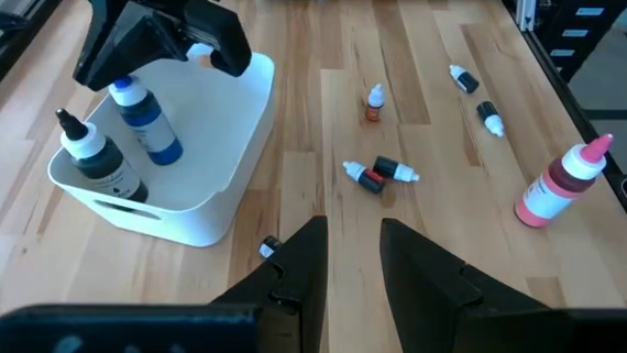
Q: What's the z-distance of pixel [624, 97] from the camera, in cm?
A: About 197.8 centimetres
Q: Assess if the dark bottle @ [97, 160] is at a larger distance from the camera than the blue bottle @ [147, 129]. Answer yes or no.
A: No
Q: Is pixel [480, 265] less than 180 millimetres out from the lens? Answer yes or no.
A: No
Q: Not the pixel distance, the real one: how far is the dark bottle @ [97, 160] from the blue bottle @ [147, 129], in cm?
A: About 6.6 centimetres
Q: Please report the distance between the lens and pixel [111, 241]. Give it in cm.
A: About 35.0 centimetres
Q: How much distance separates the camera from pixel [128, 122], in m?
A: About 0.343 metres
